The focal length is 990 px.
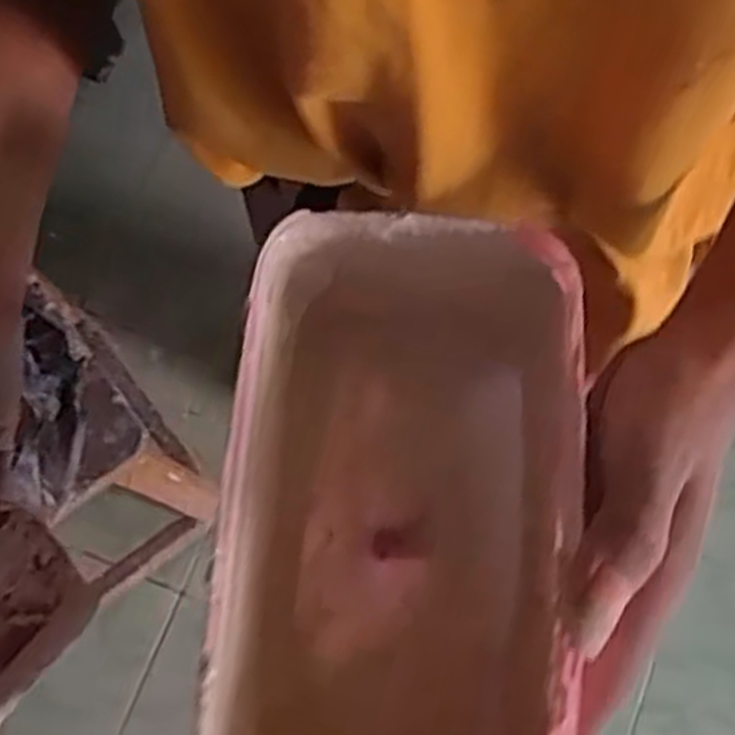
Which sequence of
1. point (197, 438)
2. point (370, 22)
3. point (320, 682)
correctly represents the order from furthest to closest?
point (197, 438) > point (320, 682) > point (370, 22)

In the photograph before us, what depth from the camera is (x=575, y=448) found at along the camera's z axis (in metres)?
0.313

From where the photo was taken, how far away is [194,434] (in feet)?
4.431

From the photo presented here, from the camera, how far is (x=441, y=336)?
15.42 inches

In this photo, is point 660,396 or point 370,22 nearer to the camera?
point 370,22

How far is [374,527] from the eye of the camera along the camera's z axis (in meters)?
0.376

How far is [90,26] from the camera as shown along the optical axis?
17.17 inches

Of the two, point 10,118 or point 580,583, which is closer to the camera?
point 580,583

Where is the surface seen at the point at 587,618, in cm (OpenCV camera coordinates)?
(6.3, 7.1, 28.7)

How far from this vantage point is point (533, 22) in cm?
29.7

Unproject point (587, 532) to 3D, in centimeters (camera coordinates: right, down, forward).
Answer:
(6.6, 4.9, 29.9)

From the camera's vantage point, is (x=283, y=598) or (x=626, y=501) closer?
(x=626, y=501)

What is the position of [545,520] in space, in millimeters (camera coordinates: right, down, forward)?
(65, 55, 363)

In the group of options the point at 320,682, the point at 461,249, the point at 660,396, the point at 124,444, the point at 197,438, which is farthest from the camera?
the point at 197,438

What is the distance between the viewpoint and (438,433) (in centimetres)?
38.2

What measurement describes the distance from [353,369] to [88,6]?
201mm

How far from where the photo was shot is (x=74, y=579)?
1.088 feet

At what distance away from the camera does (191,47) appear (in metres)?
0.332

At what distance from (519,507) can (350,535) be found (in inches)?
2.51

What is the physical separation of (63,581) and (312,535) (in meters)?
0.091

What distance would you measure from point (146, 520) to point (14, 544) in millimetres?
891

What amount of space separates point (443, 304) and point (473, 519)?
86mm

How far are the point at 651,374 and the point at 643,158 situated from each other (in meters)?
0.076
